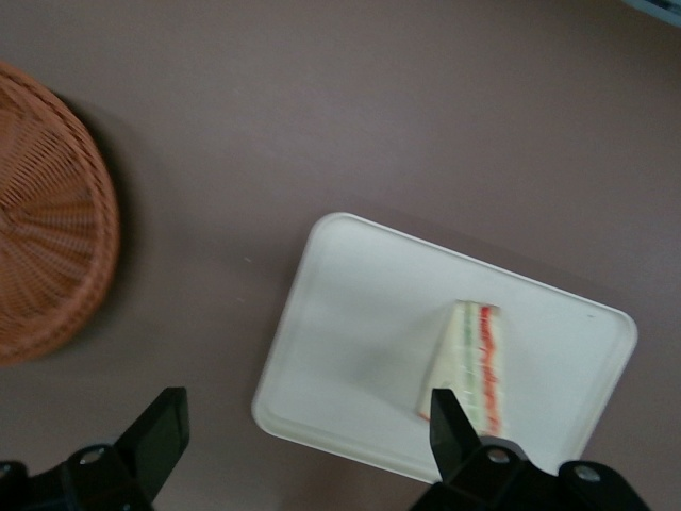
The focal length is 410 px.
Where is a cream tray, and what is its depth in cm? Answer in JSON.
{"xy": [352, 319], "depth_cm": 45.6}
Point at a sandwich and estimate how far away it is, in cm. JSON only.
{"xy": [474, 367], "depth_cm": 41.1}
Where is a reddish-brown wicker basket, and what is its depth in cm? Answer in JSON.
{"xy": [43, 213], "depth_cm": 42.0}
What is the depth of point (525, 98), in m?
0.421
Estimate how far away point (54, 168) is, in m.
0.413
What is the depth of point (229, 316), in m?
0.455
